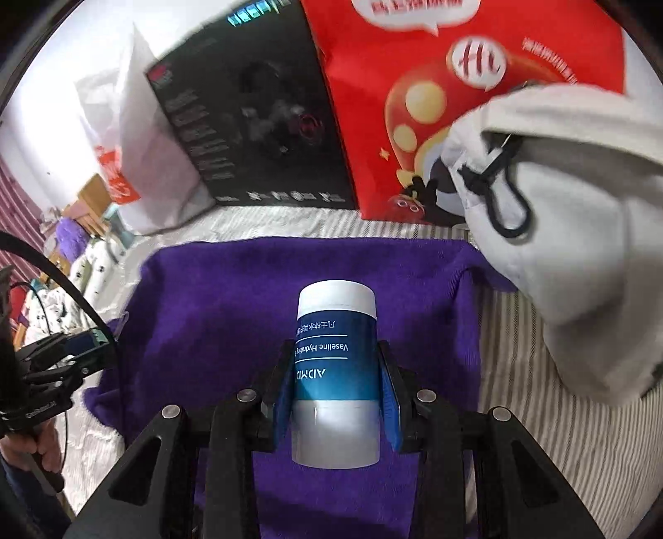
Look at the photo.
the tube seen at <336, 373> grip opening: 32 mm
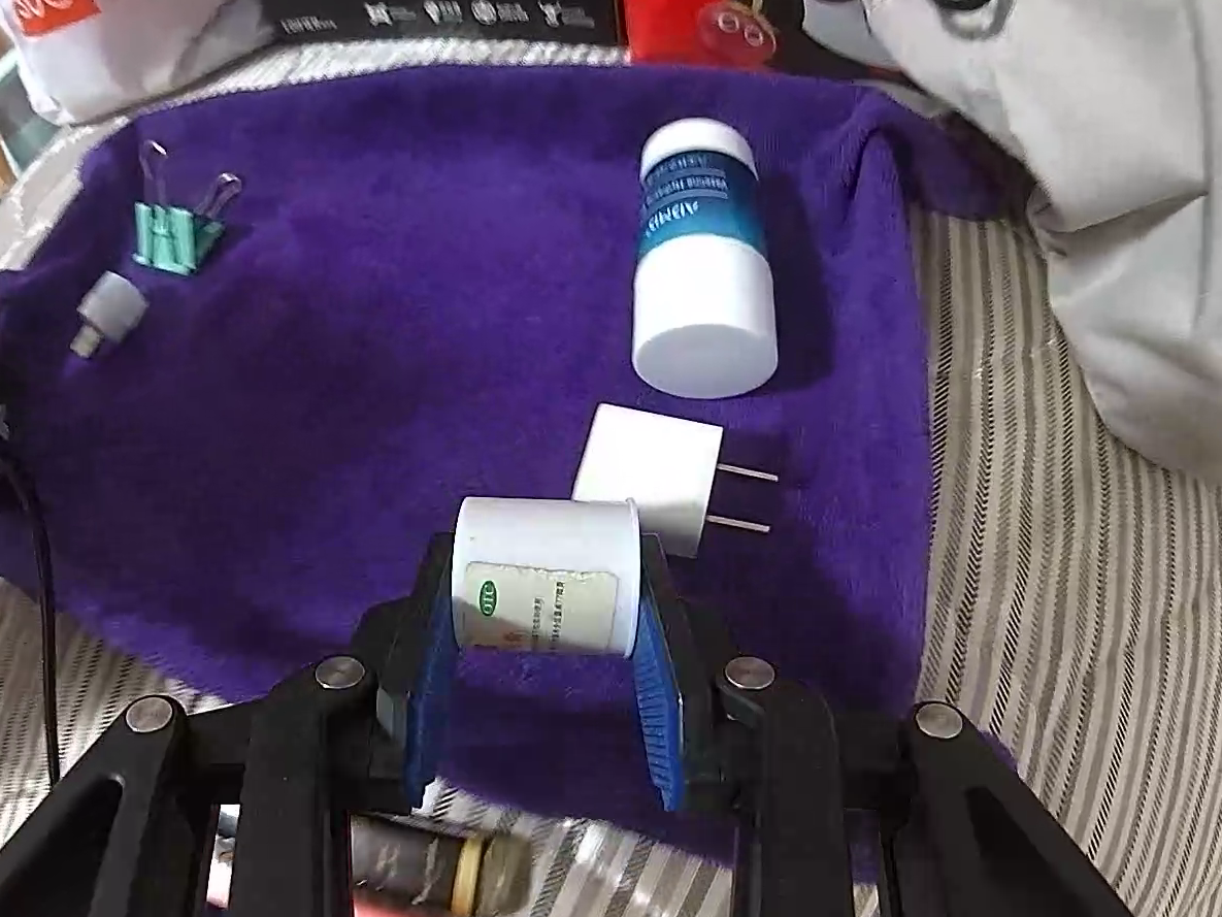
the blue-and-white bottle seen at <703, 260> grip opening: 33 mm
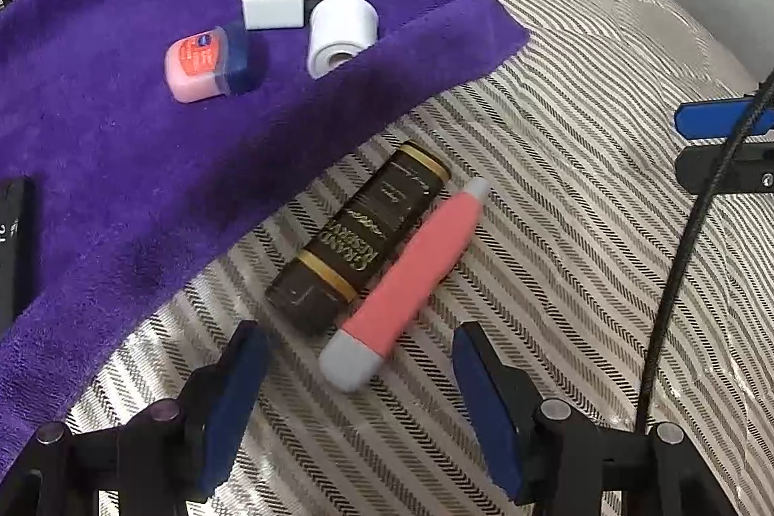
the pink tube seen at <407, 283> grip opening: 15 mm
